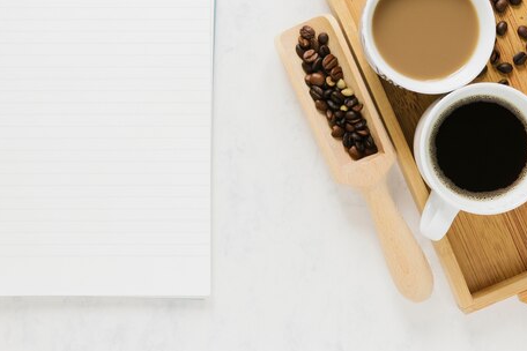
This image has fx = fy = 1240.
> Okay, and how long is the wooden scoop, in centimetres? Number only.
19.9
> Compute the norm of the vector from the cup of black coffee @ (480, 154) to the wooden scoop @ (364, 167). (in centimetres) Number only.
7.4
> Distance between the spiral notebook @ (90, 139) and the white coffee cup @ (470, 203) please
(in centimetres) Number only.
25.8
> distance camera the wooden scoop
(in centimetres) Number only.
81.5
